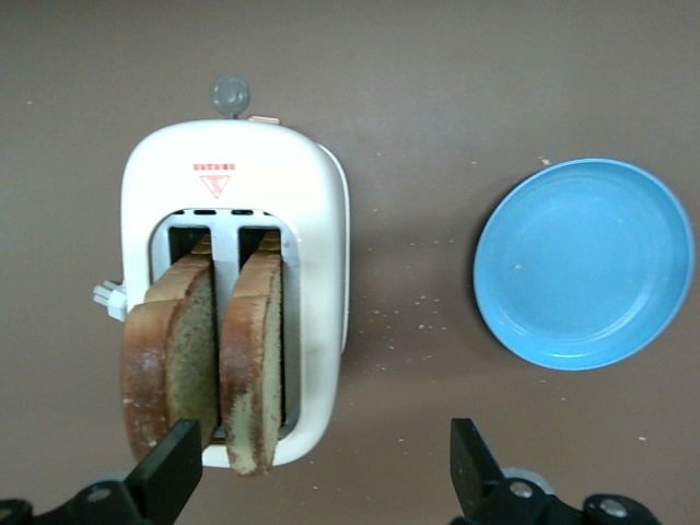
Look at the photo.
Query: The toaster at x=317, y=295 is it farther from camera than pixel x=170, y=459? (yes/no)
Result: yes
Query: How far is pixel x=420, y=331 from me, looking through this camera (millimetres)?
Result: about 425 mm
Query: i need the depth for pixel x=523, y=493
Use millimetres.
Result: about 101 mm
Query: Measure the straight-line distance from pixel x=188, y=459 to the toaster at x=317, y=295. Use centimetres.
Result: about 12.6 cm
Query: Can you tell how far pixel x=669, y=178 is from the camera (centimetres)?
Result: about 39.5 cm
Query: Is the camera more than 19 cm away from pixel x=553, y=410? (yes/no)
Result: yes
